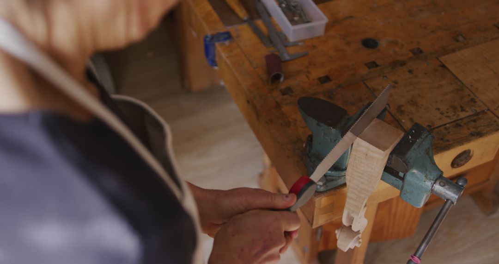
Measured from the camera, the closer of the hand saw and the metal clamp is the hand saw.
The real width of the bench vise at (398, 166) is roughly 140 mm.
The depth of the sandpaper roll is 1384 mm.
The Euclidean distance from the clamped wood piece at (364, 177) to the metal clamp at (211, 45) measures 515 mm.
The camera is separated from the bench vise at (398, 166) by 1137 mm.
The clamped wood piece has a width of 55 mm.
